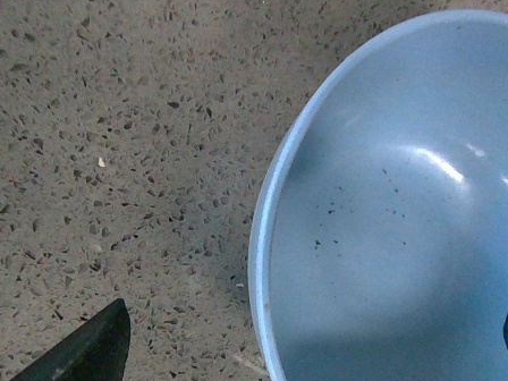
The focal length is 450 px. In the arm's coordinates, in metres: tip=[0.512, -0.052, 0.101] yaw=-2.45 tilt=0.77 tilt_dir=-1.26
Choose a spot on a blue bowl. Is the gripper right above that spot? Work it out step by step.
Blue bowl: pixel (449, 180)
Going straight down, the gripper lands at: (236, 310)
Error right in the picture ≈ 0.082 m
Error up in the picture ≈ 0.052 m
Picture right, in the arm's axes = (cos(yaw), sin(yaw)) = (cos(-2.45), sin(-2.45)) = (-0.770, -0.638)
Picture up, in the arm's axes = (-sin(yaw), cos(yaw)) = (0.638, -0.770)
Move = error right * picture right + error up * picture up = 0.082 * (-0.770, -0.638) + 0.052 * (0.638, -0.770) = (-0.030, -0.092) m
Goal = tip + move = (0.512, -0.052) + (-0.030, -0.092) = (0.482, -0.144) m
Distance to move = sqrt((-0.030)^2 + (-0.092)^2) = 0.097 m
Lined up (within 0.02 m)? 0.097 >= 0.02, so no
